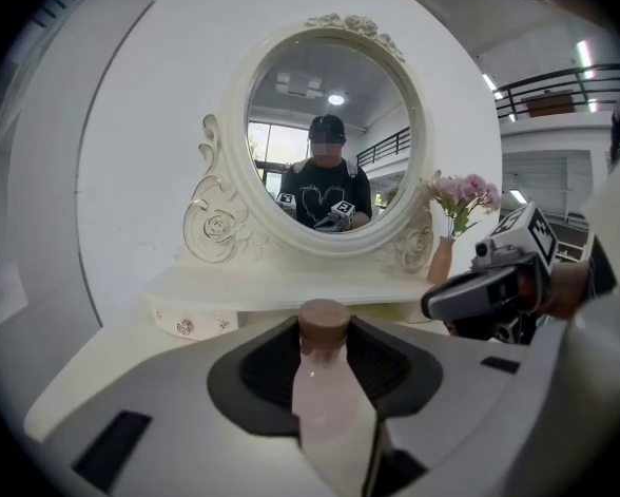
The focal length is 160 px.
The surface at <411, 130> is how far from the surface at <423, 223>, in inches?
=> They're about 11.2 inches apart.
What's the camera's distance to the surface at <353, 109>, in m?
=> Looks like 0.324 metres.
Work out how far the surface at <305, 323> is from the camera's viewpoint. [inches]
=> Maybe 3.9 inches.
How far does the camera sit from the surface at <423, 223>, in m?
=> Its depth is about 0.396 metres.
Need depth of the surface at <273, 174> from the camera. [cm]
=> About 32.9 centimetres.
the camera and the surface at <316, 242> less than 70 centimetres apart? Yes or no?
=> Yes.
